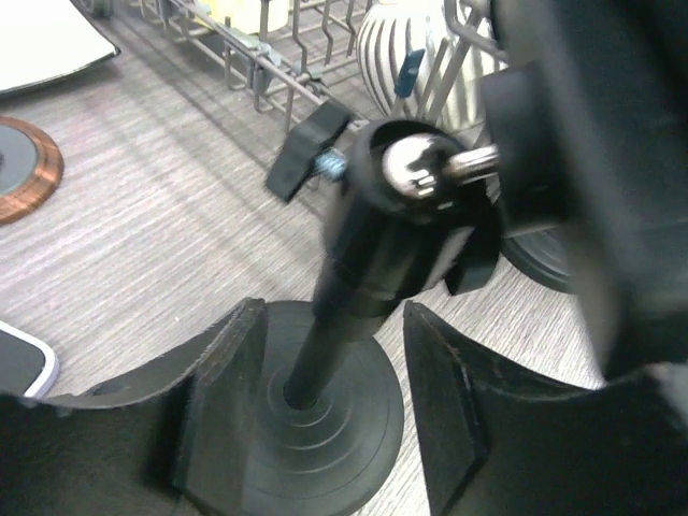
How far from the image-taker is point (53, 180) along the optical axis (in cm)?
25.6

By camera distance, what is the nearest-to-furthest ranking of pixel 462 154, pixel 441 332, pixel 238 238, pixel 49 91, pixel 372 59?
pixel 462 154 < pixel 441 332 < pixel 372 59 < pixel 238 238 < pixel 49 91

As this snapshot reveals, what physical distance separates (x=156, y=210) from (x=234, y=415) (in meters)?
0.197

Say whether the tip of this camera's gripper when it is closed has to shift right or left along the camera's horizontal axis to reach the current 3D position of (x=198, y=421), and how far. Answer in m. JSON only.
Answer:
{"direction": "left", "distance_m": 0.025}

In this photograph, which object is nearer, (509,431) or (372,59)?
(509,431)

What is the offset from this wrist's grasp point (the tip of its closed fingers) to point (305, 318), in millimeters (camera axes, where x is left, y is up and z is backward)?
(18, -14, -86)

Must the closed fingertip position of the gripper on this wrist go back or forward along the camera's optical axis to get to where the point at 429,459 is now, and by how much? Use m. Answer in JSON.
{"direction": "back", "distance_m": 0.036}

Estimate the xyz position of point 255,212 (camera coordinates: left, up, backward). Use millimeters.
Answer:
(60, 32, -282)

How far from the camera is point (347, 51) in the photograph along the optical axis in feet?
1.318

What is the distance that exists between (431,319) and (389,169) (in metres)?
0.053

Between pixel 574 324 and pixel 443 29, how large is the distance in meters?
0.207

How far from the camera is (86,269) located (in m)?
0.234

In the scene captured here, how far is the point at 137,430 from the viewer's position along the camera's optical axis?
56mm

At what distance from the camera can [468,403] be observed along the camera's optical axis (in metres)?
0.080

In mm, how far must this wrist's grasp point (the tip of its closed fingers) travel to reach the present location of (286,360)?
80

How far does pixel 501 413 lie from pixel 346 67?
0.389 metres

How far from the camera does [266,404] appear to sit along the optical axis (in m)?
0.203

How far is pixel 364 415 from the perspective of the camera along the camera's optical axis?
0.211m

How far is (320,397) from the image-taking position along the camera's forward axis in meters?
0.209

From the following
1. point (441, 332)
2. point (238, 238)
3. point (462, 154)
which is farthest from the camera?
point (238, 238)

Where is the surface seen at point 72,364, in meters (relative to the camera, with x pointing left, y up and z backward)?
(0.134, -0.052, -0.206)

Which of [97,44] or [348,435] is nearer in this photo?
[348,435]

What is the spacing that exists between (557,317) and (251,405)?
237 millimetres

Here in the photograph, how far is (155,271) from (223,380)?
6.71 inches

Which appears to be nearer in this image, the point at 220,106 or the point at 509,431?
the point at 509,431

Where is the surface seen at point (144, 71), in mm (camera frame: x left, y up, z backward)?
(162, 152, -337)

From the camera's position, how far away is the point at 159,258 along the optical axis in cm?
24.8
